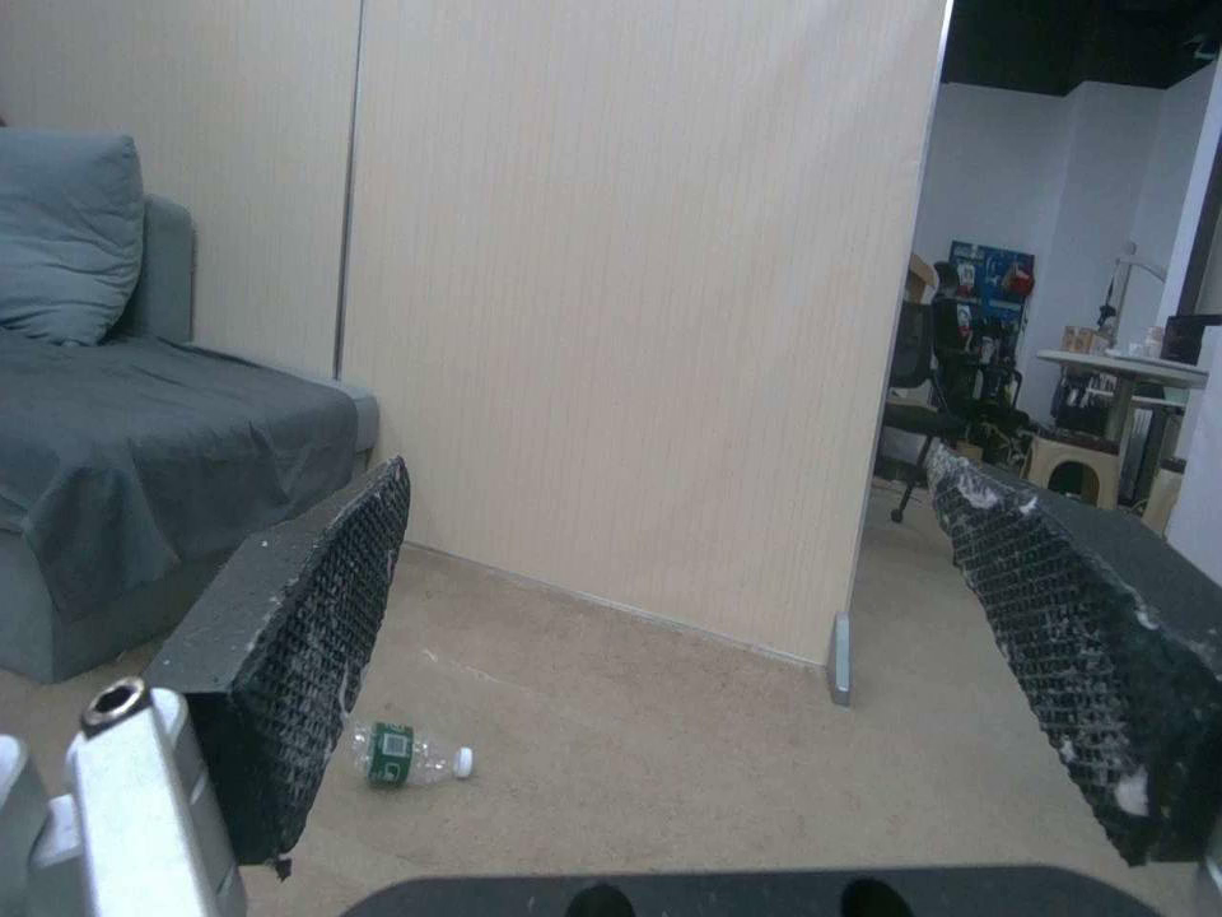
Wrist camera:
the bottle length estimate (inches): 6.3
